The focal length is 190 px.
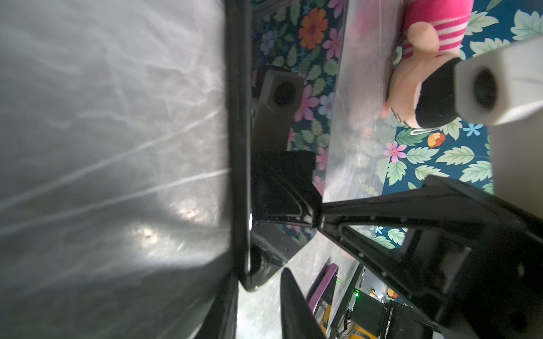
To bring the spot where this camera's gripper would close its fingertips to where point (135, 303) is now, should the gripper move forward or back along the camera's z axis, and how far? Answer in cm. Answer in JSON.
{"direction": "back", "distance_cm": 3.6}

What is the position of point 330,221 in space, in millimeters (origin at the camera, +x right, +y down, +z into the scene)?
(41, 28, 112)

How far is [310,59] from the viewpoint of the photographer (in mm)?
89

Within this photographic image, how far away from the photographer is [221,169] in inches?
2.86

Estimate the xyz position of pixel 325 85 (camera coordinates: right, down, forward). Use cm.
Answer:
(3.1, -3.9, 9.2)

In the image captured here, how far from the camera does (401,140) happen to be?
561 millimetres

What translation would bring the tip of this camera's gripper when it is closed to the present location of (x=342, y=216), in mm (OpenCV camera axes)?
(49, -26, 17)

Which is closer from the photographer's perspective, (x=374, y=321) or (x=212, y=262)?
(x=212, y=262)

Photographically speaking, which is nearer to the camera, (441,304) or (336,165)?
(441,304)

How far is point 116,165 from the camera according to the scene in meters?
0.05

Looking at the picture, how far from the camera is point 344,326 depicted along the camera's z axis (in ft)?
1.17

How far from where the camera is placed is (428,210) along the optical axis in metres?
0.09

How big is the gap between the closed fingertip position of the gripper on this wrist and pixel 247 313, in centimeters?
2.9

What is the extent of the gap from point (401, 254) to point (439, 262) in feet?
0.05

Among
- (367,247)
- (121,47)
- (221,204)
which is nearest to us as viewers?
(121,47)

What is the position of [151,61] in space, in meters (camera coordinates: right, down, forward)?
(-0.027, -0.026, 0.047)

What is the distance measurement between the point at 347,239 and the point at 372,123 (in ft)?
0.73

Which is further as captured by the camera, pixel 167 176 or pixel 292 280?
pixel 292 280

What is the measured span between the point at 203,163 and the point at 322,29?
0.08m

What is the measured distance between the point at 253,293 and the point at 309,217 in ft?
0.18

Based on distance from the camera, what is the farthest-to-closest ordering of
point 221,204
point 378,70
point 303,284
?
point 378,70 → point 303,284 → point 221,204

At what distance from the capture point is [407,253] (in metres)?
0.10

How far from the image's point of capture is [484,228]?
7.7 cm

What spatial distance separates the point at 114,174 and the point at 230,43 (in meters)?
0.05

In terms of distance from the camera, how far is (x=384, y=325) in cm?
33.8

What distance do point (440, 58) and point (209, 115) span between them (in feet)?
1.10

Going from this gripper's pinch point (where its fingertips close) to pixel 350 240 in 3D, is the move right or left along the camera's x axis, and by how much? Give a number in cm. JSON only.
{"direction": "right", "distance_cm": 5.2}
